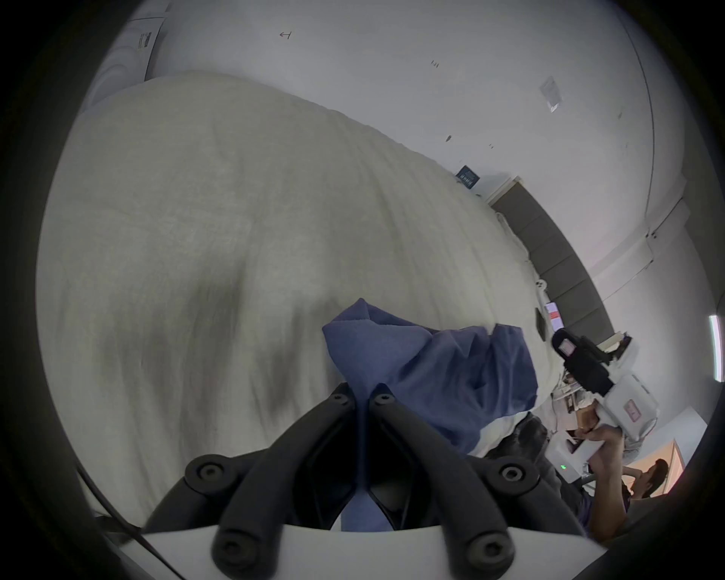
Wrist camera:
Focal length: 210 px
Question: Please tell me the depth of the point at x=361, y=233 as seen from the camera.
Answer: 28 centimetres.

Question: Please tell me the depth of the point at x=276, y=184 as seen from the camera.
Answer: 24 centimetres.

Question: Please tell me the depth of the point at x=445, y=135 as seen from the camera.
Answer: 91 centimetres.

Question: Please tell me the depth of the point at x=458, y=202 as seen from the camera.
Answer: 71 centimetres.

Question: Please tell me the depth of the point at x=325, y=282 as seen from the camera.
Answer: 21 centimetres.

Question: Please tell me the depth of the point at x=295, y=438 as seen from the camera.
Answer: 6 centimetres.

